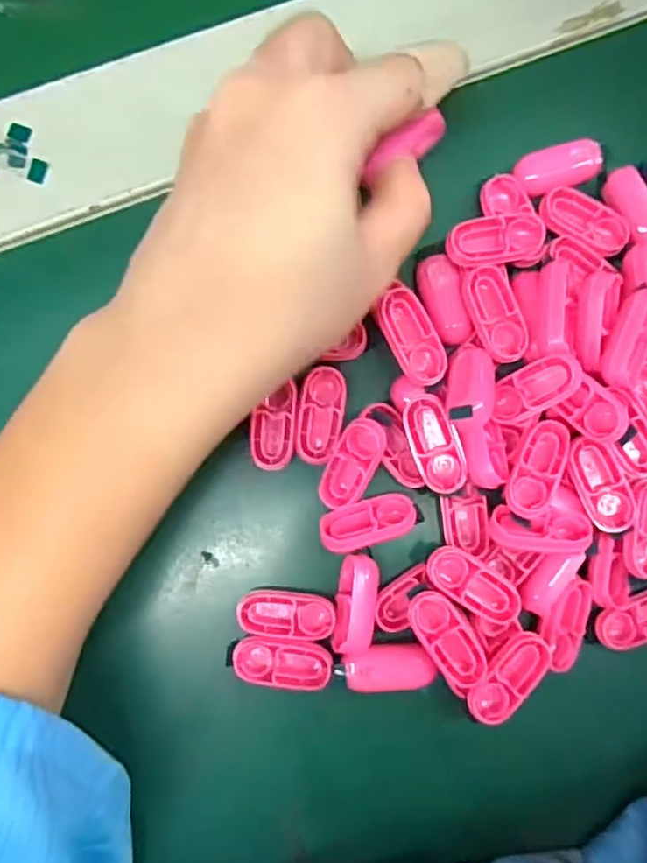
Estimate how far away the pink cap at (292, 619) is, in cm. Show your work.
Edge pixels: (236, 609), (336, 619)
Physical size ≈ 3.5 cm
Size in the image = √((336 − 236)² + (619 − 609)²) = 100 px
Focal length ≈ 660 px
Distance from the camera = focal length × physical size ÷ size in the image = 660 × 3.5 ÷ 100 = 23.1 cm
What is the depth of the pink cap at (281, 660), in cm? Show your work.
Edge pixels: (230, 658), (333, 670)
Physical size ≈ 3.6 cm
Size in the image = √((333 − 230)² + (670 − 658)²) = 104 px
Distance from the camera = focal length × physical size ÷ size in the image = 660 × 3.6 ÷ 104 = 22.8 cm
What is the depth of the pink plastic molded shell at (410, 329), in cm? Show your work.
Edge pixels: (387, 290), (437, 383)
Physical size ≈ 3.7 cm
Size in the image = √((437 − 387)² + (383 − 290)²) = 106 px
Distance from the camera = focal length × physical size ÷ size in the image = 660 × 3.7 ÷ 106 = 23.0 cm
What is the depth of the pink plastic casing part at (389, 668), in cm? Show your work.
Edge pixels: (344, 672), (435, 667)
Physical size ≈ 3.2 cm
Size in the image = √((435 − 344)² + (672 − 667)²) = 91 px
Distance from the camera = focal length × physical size ÷ size in the image = 660 × 3.2 ÷ 91 = 23.2 cm
